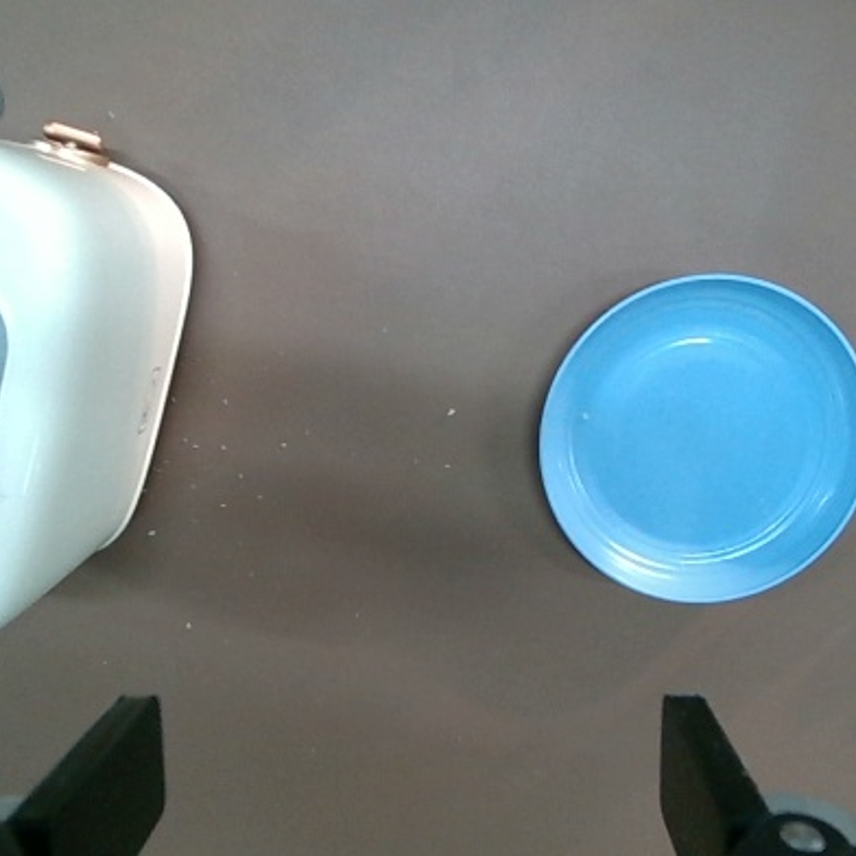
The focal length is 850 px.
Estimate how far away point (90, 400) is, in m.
0.379
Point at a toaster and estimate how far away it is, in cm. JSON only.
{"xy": [27, 265], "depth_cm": 33.4}
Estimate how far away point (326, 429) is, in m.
0.515
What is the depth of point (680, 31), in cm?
48.0
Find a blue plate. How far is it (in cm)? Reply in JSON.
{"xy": [706, 433], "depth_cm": 51.8}
